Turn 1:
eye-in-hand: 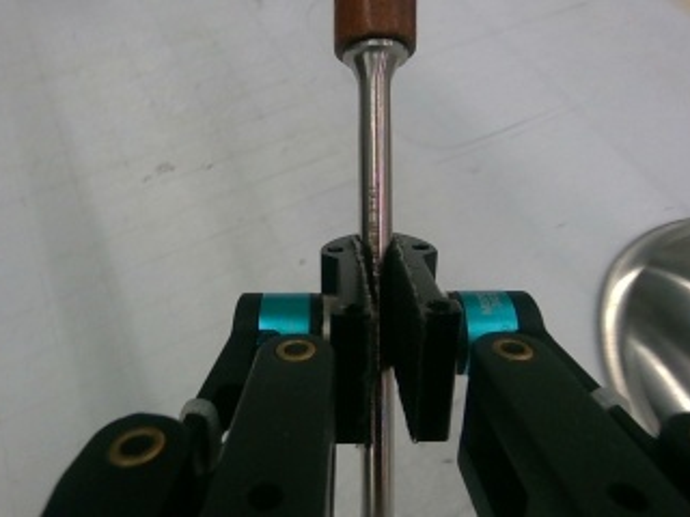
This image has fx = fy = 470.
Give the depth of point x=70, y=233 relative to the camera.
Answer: approximately 7.9 in
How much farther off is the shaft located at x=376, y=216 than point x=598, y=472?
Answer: approximately 2.0 in
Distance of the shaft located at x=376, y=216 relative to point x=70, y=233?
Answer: approximately 6.4 in
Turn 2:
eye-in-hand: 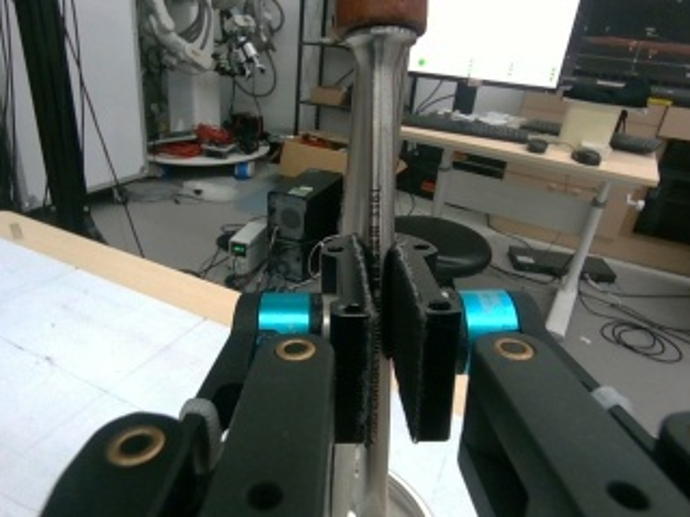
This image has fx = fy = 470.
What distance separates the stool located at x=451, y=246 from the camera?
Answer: approximately 48.3 in
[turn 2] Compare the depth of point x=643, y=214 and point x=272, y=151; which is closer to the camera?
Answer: point x=643, y=214
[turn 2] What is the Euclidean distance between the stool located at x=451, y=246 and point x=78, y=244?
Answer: approximately 34.5 in
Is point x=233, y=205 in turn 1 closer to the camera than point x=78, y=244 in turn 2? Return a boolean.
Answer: true
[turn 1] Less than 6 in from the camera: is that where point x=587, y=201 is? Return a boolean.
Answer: false
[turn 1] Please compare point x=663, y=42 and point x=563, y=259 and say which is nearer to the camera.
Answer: point x=563, y=259
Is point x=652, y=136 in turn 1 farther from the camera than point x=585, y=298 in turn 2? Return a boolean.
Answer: false
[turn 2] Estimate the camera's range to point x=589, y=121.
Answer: approximately 58.3 in
